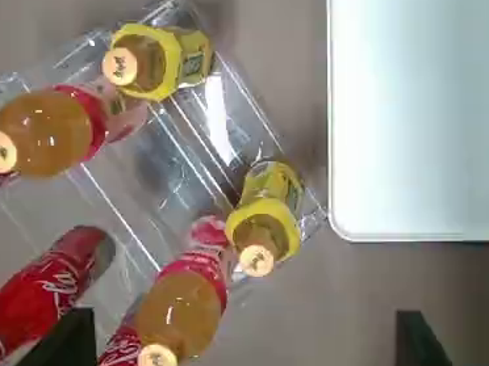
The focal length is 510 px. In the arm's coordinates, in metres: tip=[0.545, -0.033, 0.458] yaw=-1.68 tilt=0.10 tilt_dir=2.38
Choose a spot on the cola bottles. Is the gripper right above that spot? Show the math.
Cola bottles: pixel (30, 301)
Where the gripper would land: (297, 117)
Gap right in the image ≈ -0.188 m
Gap up in the image ≈ -0.100 m
Image right, in the arm's axes = (cos(yaw), sin(yaw)) = (cos(-1.68), sin(-1.68)) = (-0.109, -0.994)
Image up, in the arm's axes = (-sin(yaw), cos(yaw)) = (0.994, -0.109)
Move = gap right * image right + gap up * image up = -0.188 * (-0.109, -0.994) + (-0.100) * (0.994, -0.109) = (-0.079, 0.198) m
New position = tip + move = (0.545, -0.033) + (-0.079, 0.198) = (0.466, 0.165) m
Distance to move = sqrt((-0.079)^2 + 0.198^2) = 0.213 m
Lined up (within 0.02 m)? 0.213 >= 0.02, so no
